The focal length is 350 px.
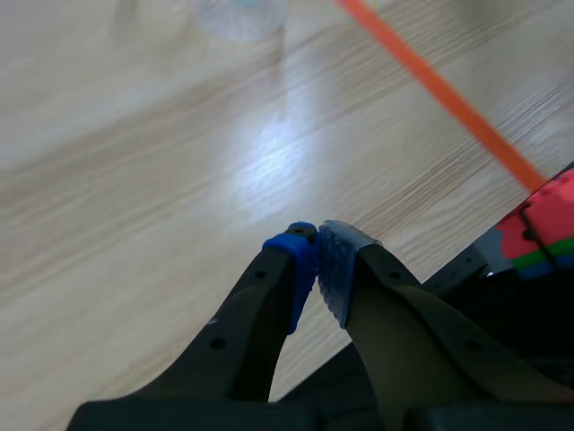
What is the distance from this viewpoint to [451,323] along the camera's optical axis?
0.071 m

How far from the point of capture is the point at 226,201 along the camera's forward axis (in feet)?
0.740

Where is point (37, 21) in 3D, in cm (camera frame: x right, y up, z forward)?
(-19.3, 15.4, 26.7)

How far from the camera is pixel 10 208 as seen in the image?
20.9 cm

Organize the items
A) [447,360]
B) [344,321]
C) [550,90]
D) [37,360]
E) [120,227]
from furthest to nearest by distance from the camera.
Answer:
[550,90] > [120,227] > [37,360] > [344,321] > [447,360]

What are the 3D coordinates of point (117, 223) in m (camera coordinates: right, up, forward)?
(-0.104, 0.000, 0.213)

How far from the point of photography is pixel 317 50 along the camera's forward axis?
0.933 feet

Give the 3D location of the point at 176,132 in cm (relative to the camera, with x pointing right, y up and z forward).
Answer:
(-7.8, 6.2, 24.1)

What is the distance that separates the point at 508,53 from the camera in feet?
1.012

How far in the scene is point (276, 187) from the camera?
233 mm

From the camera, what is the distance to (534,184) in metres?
0.257

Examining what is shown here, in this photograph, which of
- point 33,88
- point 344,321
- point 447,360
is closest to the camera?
point 447,360

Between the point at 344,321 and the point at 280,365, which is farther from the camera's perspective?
the point at 280,365

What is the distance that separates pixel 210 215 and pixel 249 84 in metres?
0.109

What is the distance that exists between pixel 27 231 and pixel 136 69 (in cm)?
13.6

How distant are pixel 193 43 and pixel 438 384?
28.7 centimetres

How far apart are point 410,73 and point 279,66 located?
10.7 centimetres

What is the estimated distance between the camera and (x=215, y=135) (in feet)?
0.800

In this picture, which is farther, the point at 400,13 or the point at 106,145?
the point at 400,13

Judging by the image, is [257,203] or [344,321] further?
[257,203]

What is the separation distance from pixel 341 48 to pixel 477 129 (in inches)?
4.98

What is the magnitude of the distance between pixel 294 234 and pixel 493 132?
0.765 ft

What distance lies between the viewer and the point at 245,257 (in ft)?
0.699
